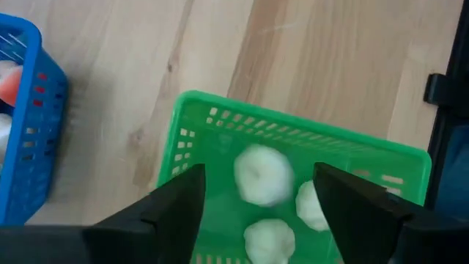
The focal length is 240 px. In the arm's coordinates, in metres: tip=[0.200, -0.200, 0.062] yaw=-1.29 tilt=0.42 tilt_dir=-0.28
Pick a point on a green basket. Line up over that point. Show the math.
Green basket: at (198, 138)
Going straight down, the gripper lands at: (229, 160)
Error right in the picture ≈ -0.023 m
Error up in the picture ≈ 0.017 m
Picture right, in the arm's axes = (cos(yaw), sin(yaw)) = (cos(-1.29), sin(-1.29)) = (0.277, -0.961)
Picture up, in the arm's axes = (-sin(yaw), cos(yaw)) = (0.961, 0.277)
Move = error right · picture right + error up · picture up = -0.023 · (0.277, -0.961) + 0.017 · (0.961, 0.277) = (0.010, 0.027) m
Goal = tip + move = (0.200, -0.200) + (0.010, 0.027) = (0.210, -0.173) m
Length of the move = √(0.010² + 0.027²) = 0.029 m
Lined up to begin with (within 0.02 m)? 0.029 ≥ 0.02, so no
